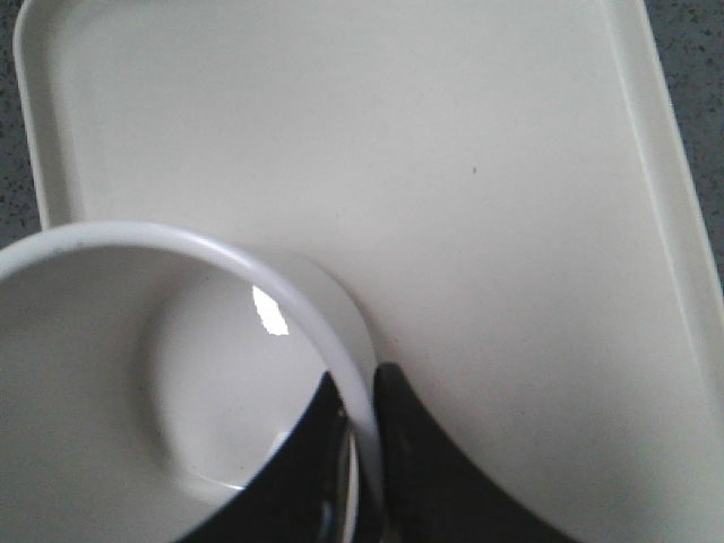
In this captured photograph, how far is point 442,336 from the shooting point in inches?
7.86

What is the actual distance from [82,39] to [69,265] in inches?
5.11

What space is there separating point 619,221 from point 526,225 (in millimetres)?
34

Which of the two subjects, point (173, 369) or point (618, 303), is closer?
point (173, 369)

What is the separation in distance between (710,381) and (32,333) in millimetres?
214

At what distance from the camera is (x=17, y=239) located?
197 millimetres

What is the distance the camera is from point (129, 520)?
0.15 metres

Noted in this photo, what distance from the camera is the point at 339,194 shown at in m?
0.20

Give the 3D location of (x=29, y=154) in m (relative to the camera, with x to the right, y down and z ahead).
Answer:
(-0.118, -0.037, 0.201)

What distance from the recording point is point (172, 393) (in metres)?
0.18

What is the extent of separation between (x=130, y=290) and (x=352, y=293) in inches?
3.03

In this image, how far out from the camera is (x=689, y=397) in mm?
201

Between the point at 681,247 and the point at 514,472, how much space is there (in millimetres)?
100

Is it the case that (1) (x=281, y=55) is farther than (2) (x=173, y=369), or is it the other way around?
(1) (x=281, y=55)

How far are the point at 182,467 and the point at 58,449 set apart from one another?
0.138 ft

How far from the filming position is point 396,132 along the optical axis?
0.674 feet

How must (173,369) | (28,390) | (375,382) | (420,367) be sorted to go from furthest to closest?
(420,367), (173,369), (28,390), (375,382)

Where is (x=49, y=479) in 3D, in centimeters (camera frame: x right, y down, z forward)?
(-7.5, 5.3, 13.6)

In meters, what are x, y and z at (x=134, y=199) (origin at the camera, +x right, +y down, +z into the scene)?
(-0.080, -0.021, 0.199)

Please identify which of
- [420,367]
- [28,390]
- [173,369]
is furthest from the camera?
[420,367]

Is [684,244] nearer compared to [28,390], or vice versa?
[28,390]

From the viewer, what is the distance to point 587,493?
0.20 metres

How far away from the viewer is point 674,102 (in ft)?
0.70
